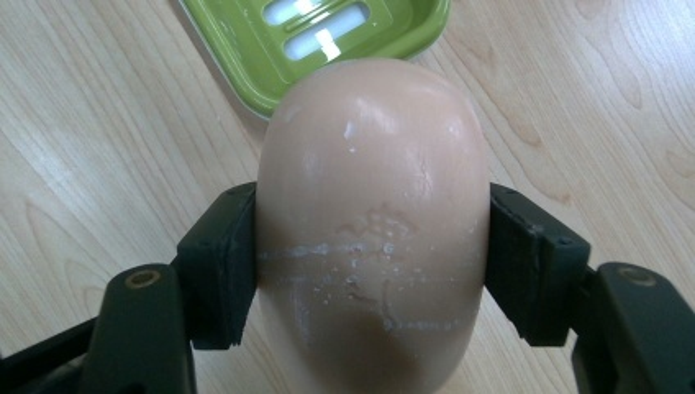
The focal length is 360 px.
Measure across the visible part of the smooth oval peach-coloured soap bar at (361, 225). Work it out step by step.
Actual span ≈ 5.4 cm
Endpoints: (256, 225), (487, 225)
Apparent span = 487 - 256 = 231 px
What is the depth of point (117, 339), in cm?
5.3
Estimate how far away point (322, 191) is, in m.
0.075
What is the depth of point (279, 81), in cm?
16.2
